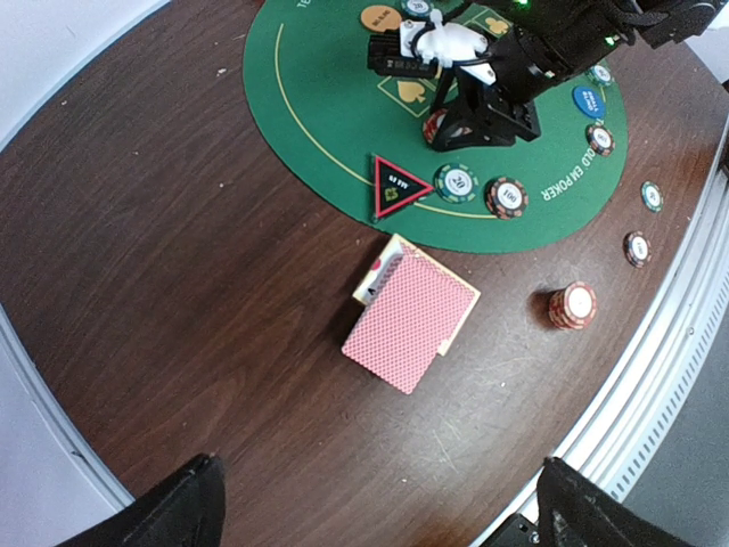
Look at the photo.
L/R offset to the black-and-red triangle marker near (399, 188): Right: 1.8 centimetres.
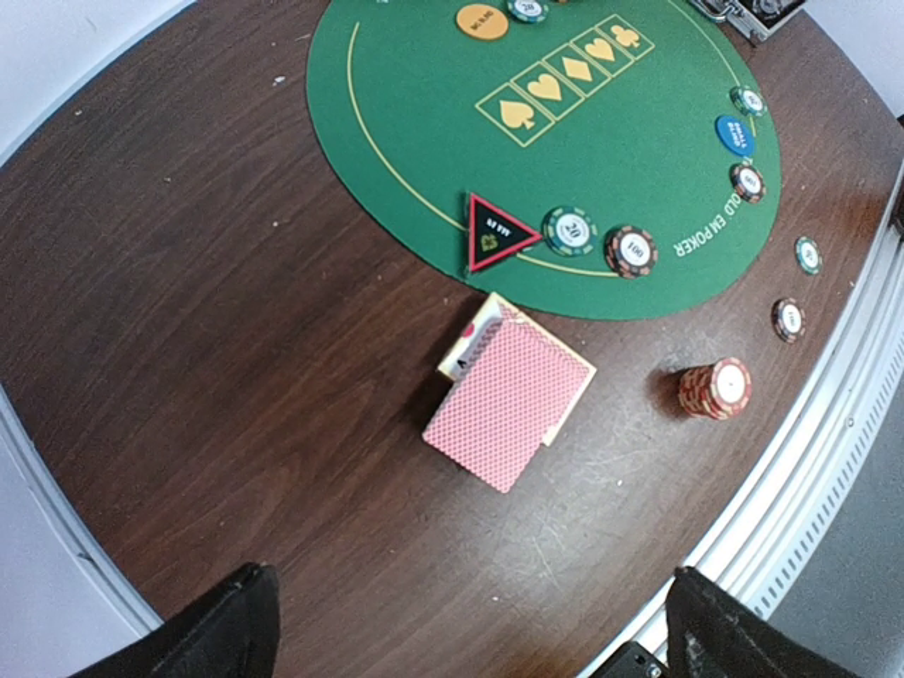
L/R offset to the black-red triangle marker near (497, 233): Right: 2.0 centimetres.
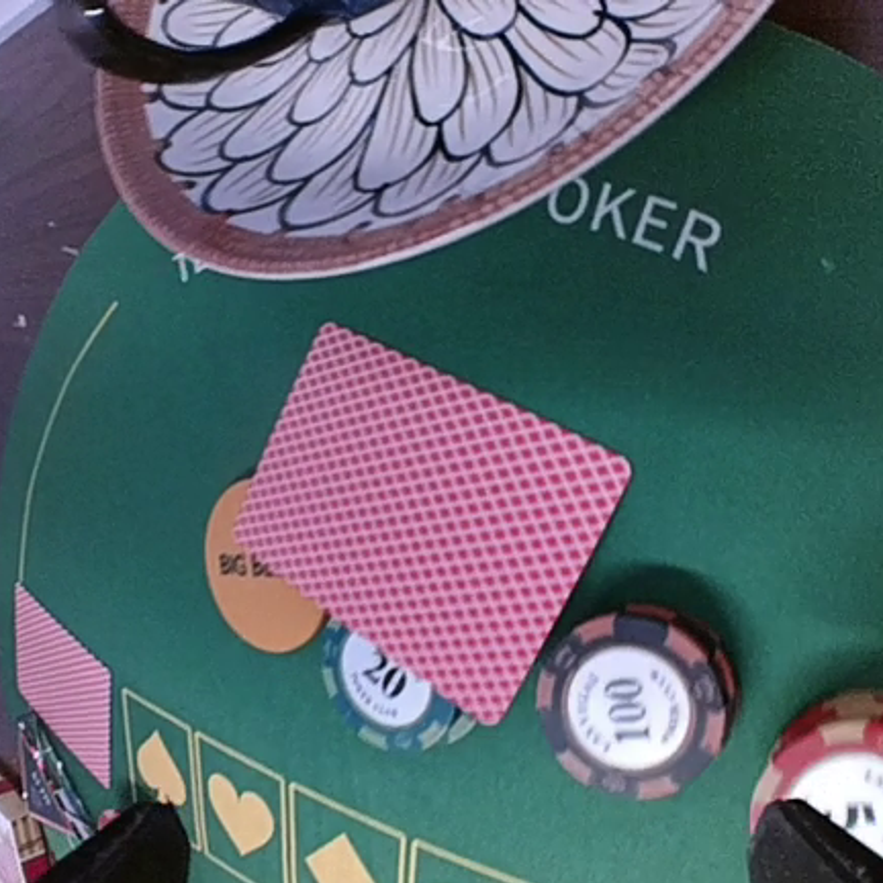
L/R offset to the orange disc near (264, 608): Left: 5.6 centimetres.
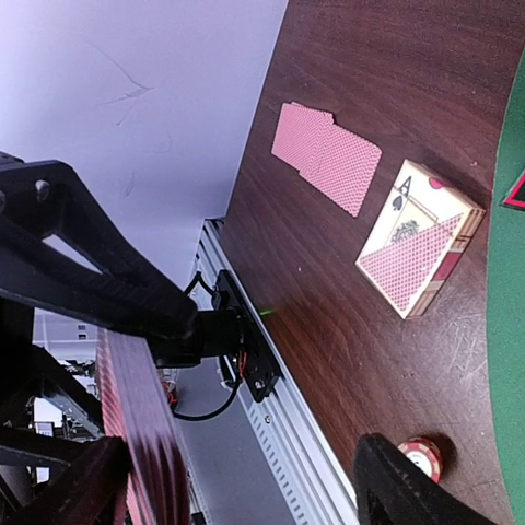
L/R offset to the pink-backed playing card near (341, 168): Right: 9.3 centimetres.
